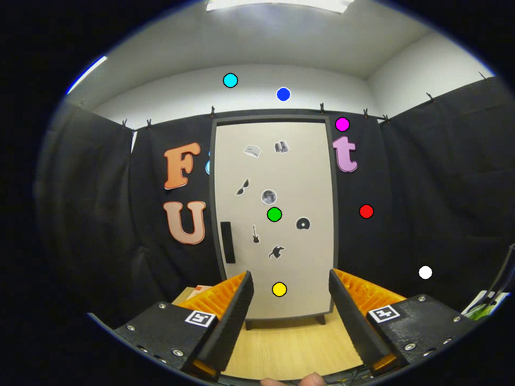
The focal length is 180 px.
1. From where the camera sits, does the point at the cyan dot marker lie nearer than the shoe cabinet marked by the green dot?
no
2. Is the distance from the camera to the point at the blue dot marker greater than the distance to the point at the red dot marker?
yes
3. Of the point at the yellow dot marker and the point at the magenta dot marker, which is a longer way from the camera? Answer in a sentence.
The point at the magenta dot marker lies farther out.
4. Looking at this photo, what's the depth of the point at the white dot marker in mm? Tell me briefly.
570 mm, roughly.
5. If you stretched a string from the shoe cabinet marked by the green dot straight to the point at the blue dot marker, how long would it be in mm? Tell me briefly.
Roughly 1210 mm.
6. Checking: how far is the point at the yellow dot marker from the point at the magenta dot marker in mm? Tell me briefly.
Roughly 1139 mm in a straight line.
